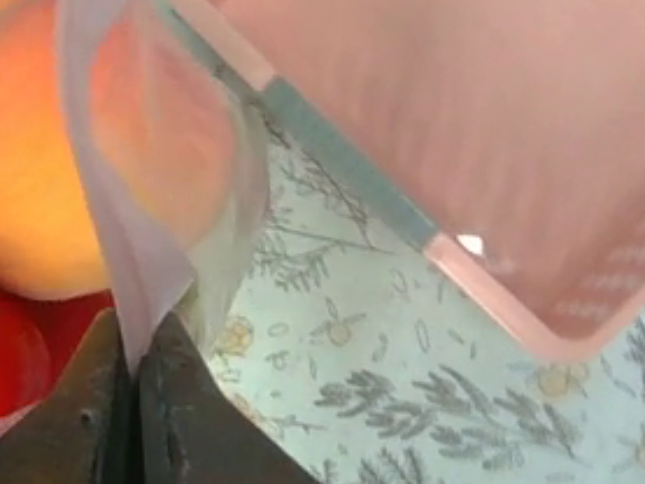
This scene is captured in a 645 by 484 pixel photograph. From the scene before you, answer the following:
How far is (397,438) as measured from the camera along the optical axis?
0.438 m

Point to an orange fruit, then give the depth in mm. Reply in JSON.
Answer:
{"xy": [26, 138], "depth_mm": 195}

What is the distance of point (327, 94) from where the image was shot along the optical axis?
0.446m

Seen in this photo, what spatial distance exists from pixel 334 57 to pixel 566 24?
0.325ft

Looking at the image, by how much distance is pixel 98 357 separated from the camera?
0.118m

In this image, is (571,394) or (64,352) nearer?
(64,352)

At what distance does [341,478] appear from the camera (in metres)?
0.436

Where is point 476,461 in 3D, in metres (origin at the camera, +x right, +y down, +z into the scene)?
(0.061, 0.091, 0.439)

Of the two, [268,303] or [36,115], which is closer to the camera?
[36,115]

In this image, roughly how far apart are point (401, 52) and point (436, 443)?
6.59 inches

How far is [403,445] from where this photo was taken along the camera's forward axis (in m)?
0.438

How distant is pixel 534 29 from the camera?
1.476ft

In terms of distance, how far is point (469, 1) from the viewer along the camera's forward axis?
45.0cm

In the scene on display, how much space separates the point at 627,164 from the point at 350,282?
12.5cm

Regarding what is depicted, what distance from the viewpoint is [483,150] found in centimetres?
44.6

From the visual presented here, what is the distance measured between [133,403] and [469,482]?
0.349 metres

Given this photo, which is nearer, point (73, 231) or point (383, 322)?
point (73, 231)

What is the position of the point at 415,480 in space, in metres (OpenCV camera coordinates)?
(0.037, 0.099, 0.437)
